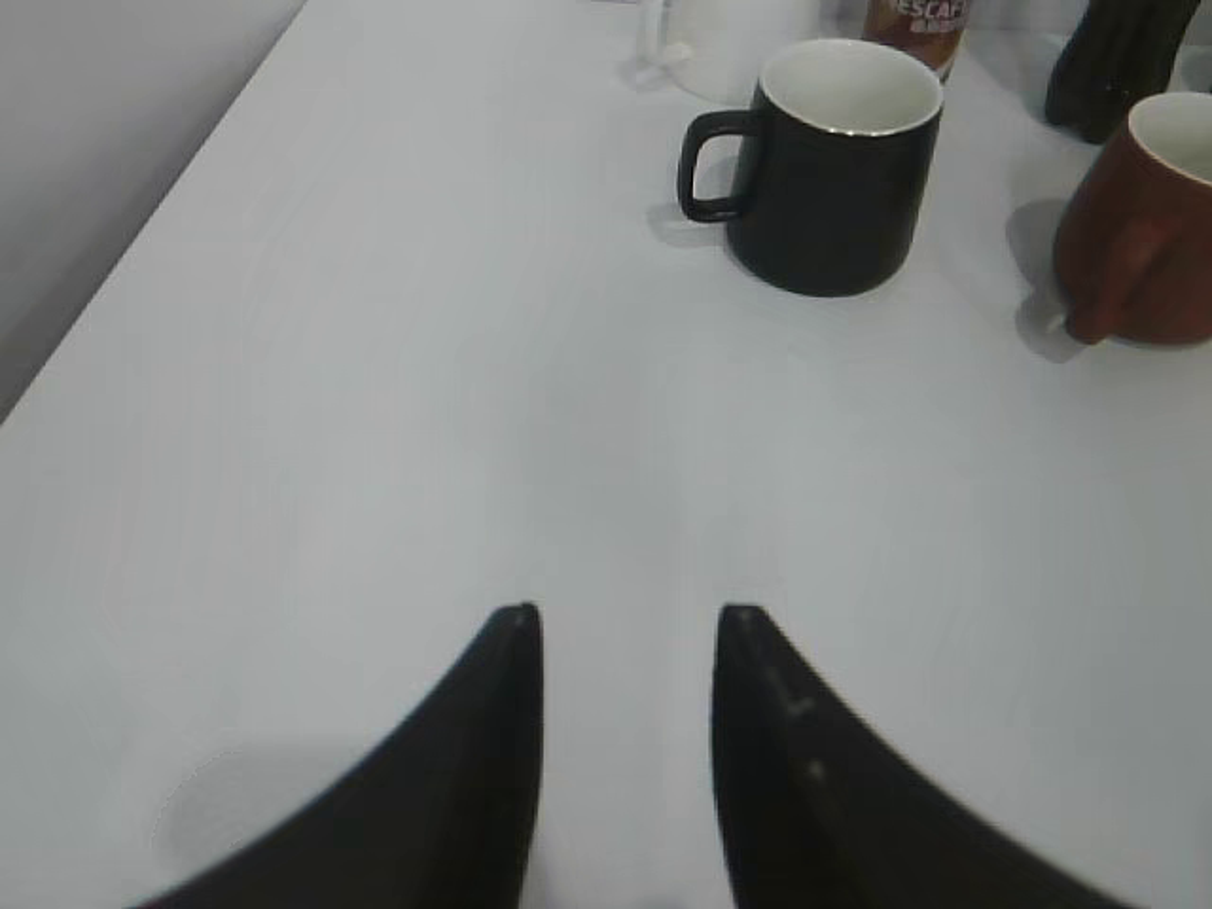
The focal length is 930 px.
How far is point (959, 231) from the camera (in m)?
0.479
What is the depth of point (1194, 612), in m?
0.335
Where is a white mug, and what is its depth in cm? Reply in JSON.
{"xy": [712, 46], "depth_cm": 53.8}
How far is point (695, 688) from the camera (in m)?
0.310
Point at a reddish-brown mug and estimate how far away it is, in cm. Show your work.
Location: (1133, 237)
Opposite edges: (1133, 108), (1133, 338)
Size in the image = 338 - 108 = 230 px
Real size: about 9.9 cm
Distance = focal length * real size / size in the image = 930 * 9.9 / 230 = 40.0 cm
